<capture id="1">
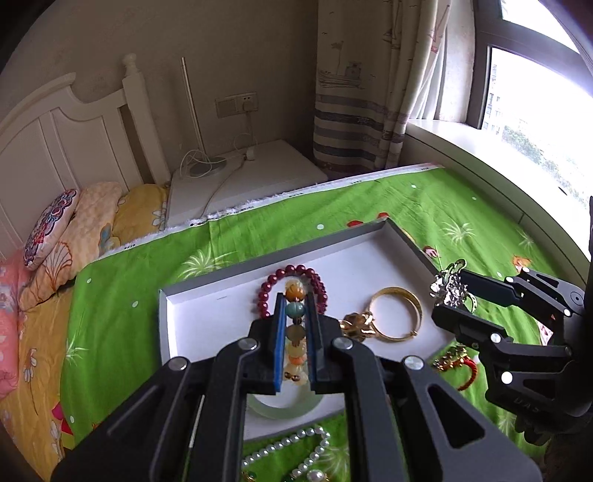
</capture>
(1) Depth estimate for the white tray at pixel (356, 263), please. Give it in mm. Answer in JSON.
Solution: {"estimate_mm": 264}
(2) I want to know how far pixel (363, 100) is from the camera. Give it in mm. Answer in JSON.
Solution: {"estimate_mm": 614}
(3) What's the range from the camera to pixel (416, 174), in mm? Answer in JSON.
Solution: {"estimate_mm": 422}
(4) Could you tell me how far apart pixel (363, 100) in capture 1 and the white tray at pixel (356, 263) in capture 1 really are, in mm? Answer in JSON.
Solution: {"estimate_mm": 623}
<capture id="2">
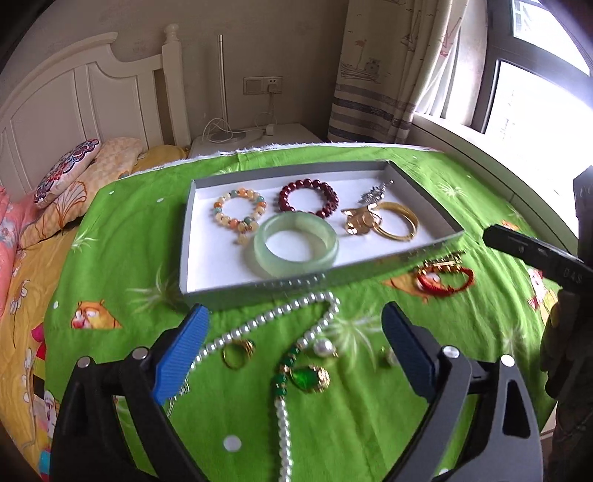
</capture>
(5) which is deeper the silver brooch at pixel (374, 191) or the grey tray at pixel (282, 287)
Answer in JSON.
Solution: {"estimate": "silver brooch"}
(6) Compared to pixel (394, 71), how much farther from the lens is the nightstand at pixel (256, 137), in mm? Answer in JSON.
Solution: {"estimate_mm": 257}
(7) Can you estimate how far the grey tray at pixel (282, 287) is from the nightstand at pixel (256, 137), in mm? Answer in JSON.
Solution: {"estimate_mm": 813}
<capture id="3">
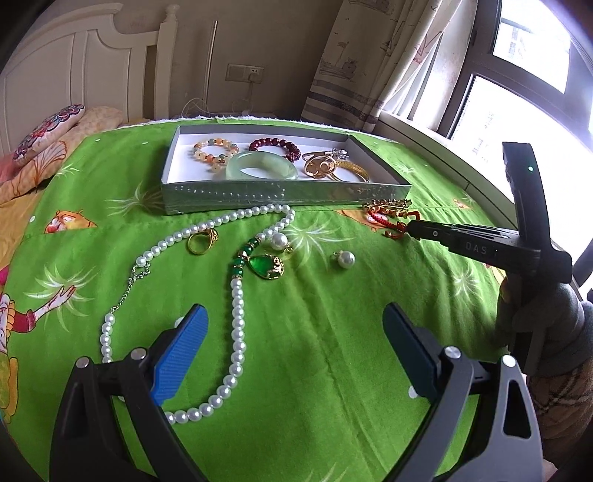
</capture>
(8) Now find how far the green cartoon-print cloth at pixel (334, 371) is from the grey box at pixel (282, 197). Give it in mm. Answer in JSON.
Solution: {"estimate_mm": 154}
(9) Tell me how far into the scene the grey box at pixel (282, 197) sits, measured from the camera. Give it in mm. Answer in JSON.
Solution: {"estimate_mm": 211}
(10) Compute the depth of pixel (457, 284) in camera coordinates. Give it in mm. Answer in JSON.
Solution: {"estimate_mm": 199}
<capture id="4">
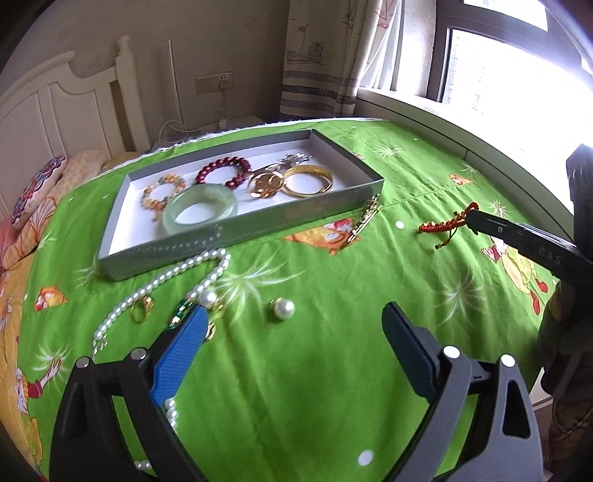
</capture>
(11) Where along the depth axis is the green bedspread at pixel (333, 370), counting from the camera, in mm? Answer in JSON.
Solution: {"estimate_mm": 127}
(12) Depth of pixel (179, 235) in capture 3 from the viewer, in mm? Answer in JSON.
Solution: {"estimate_mm": 161}
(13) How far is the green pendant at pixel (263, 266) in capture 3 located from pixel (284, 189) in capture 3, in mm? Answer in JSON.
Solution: {"estimate_mm": 80}
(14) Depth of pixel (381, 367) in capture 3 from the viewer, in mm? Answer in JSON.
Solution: {"estimate_mm": 127}
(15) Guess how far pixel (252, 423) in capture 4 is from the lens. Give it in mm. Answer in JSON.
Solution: {"estimate_mm": 102}
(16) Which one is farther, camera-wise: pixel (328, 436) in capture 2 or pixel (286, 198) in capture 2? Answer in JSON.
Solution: {"estimate": "pixel (286, 198) in capture 2"}
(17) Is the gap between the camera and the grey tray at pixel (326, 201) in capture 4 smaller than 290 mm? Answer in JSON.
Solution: {"estimate": true}
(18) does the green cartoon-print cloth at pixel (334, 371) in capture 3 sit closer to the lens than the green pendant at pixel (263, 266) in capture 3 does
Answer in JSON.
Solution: {"estimate": true}
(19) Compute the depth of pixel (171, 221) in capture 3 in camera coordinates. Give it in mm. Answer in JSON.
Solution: {"estimate_mm": 175}
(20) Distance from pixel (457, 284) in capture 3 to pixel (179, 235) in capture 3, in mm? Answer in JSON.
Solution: {"estimate_mm": 273}
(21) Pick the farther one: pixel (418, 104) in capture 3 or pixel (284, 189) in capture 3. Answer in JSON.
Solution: {"estimate": "pixel (418, 104) in capture 3"}
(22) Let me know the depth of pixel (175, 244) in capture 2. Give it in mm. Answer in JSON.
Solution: {"estimate_mm": 219}
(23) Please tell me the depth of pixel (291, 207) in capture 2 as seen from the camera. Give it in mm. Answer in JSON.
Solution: {"estimate_mm": 251}
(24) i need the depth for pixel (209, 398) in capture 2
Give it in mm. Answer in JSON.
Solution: {"estimate_mm": 122}
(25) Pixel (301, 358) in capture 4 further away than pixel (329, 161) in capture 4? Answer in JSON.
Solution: {"estimate": false}
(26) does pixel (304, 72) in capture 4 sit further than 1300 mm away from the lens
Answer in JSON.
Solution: {"estimate": false}
